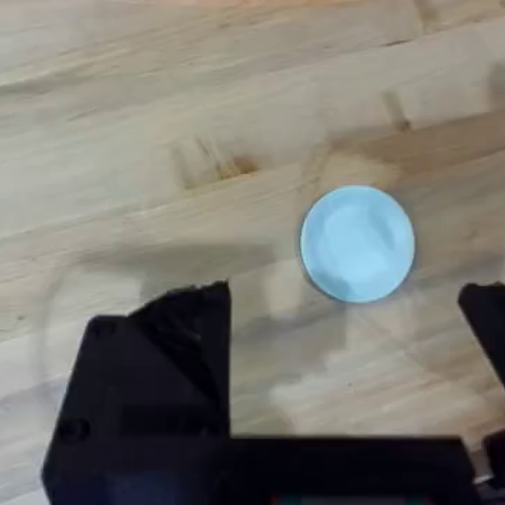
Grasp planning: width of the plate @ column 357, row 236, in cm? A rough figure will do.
approx. 11 cm
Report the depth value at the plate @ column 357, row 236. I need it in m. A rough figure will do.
approx. 0.50 m
